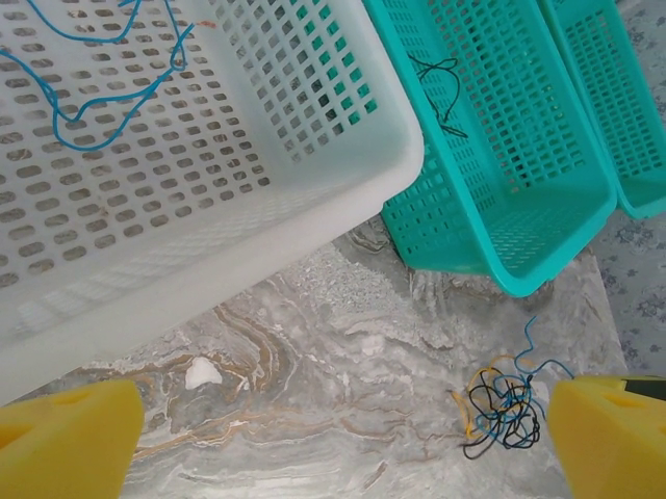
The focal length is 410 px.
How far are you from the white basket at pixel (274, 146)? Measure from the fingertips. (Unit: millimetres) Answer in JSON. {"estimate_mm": 234}
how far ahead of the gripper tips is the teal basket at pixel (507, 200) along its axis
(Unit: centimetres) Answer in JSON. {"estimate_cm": 38}
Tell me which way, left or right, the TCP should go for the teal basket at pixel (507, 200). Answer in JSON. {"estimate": "right"}
